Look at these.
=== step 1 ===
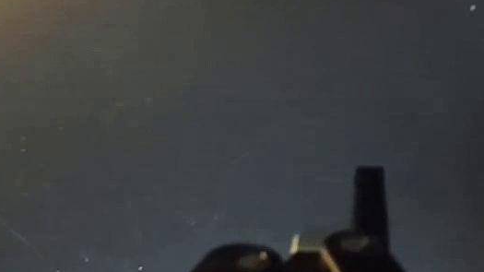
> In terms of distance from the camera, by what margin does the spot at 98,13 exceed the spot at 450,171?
about 80 mm
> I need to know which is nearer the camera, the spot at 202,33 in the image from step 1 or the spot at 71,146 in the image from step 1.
the spot at 202,33 in the image from step 1
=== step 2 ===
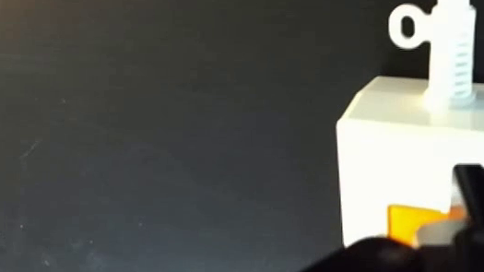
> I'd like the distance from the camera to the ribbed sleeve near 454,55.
about 194 mm
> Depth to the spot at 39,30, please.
about 294 mm
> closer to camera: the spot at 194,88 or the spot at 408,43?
the spot at 408,43
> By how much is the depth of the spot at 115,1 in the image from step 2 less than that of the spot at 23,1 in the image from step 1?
164 mm
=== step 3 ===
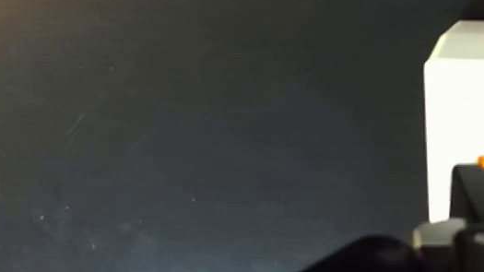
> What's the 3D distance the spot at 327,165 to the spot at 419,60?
about 57 mm
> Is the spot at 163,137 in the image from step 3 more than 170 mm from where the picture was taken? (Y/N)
Y
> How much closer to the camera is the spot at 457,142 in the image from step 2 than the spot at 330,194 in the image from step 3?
73 mm
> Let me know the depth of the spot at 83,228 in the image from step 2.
about 337 mm
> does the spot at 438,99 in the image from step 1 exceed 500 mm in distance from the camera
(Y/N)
N
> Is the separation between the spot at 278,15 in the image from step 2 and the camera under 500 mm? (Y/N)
Y
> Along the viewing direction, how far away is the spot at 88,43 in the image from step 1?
about 419 mm
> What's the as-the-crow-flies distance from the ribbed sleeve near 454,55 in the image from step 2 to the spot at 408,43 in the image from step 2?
about 17 mm
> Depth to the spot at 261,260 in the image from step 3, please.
about 292 mm
